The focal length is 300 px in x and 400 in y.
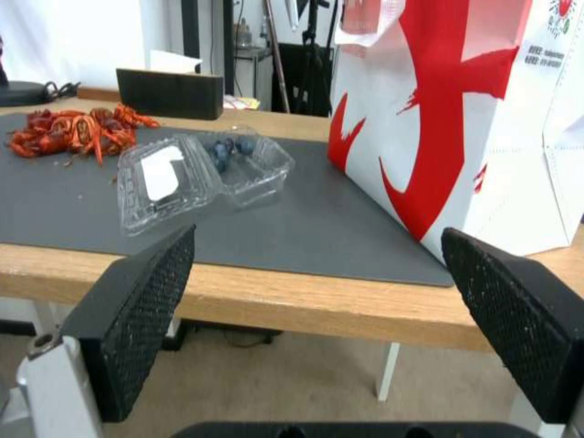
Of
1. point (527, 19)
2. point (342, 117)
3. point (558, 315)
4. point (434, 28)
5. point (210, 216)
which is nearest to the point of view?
point (558, 315)

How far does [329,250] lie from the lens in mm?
317

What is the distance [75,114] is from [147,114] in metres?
0.17

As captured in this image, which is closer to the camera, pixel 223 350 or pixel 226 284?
pixel 226 284

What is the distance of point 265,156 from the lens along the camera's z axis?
442 millimetres

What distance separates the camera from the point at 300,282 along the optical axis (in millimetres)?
274

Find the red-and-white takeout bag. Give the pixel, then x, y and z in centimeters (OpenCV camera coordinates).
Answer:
(463,115), at (15.7, -7.3, 27.1)

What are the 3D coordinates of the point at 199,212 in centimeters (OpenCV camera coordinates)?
(-11.4, -0.8, 35.8)

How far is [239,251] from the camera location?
0.991 feet

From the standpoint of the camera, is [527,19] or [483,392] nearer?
[527,19]

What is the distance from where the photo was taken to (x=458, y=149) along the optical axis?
27.9 centimetres

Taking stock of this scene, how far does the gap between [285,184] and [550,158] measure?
31.0 centimetres

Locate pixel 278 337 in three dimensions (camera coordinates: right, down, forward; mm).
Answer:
(-63, 379, 1275)

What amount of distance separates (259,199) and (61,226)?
217 millimetres

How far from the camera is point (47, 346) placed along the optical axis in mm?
66

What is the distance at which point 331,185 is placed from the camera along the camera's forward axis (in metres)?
0.45

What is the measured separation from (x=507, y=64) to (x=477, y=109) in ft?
0.10

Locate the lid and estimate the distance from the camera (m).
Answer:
(159, 182), 0.359 m

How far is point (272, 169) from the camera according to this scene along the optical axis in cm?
43.1
